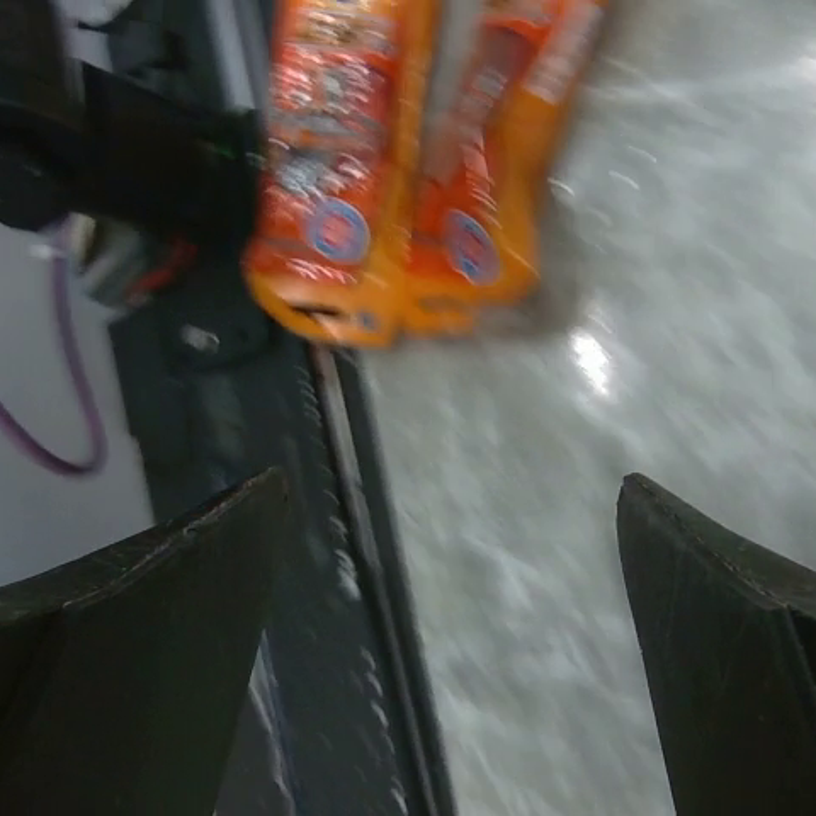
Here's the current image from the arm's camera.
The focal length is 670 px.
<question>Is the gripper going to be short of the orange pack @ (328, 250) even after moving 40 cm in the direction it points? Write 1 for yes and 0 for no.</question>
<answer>0</answer>
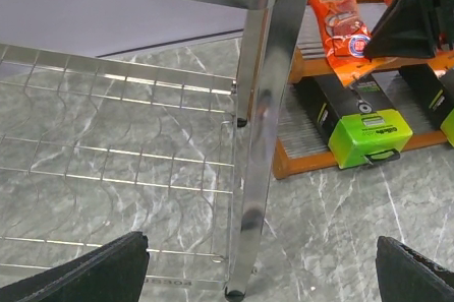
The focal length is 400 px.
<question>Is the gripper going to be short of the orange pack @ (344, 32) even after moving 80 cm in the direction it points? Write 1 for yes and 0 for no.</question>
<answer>0</answer>
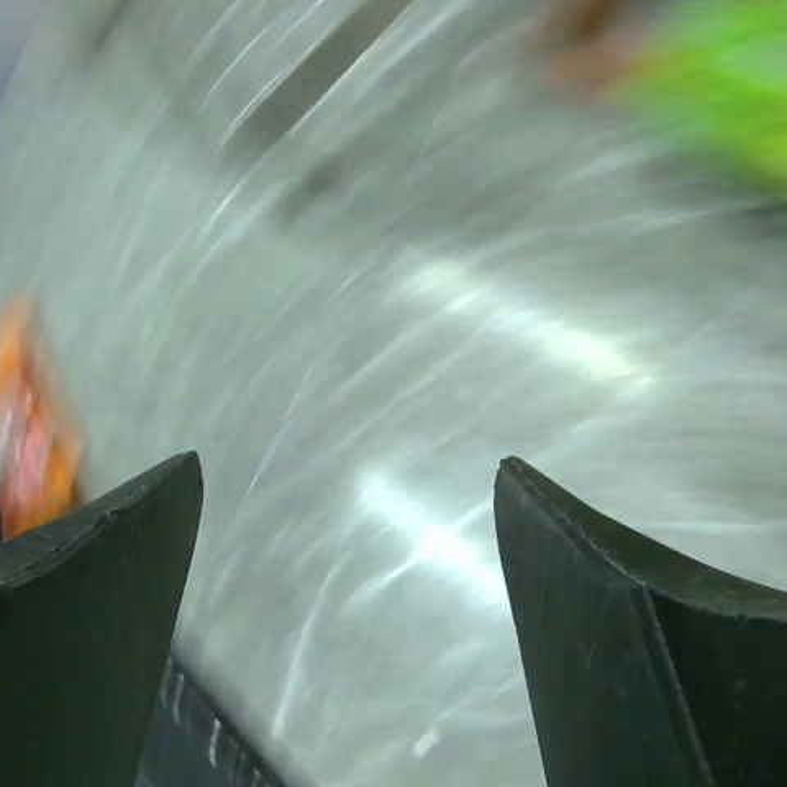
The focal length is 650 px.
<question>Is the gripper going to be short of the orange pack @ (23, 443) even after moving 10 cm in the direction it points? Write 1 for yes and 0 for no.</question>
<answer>1</answer>
